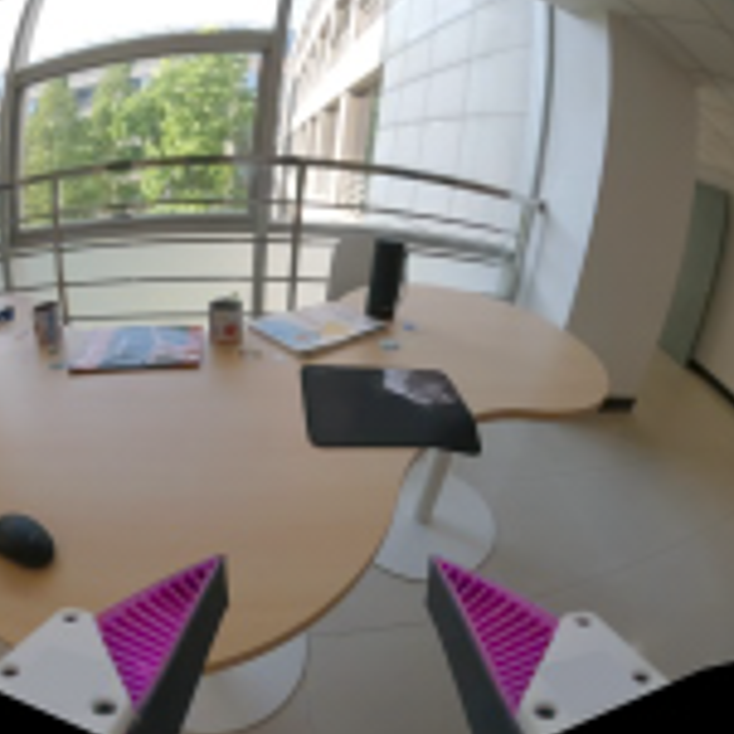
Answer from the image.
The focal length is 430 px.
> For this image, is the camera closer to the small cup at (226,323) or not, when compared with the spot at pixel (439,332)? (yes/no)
yes
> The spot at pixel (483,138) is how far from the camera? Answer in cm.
263.3 centimeters
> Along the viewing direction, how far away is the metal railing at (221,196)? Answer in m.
1.950 meters
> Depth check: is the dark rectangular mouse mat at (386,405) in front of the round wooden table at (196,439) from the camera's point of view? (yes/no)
no
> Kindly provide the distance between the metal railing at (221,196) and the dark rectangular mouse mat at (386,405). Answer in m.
1.710 meters
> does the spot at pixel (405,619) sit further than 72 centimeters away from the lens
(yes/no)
yes
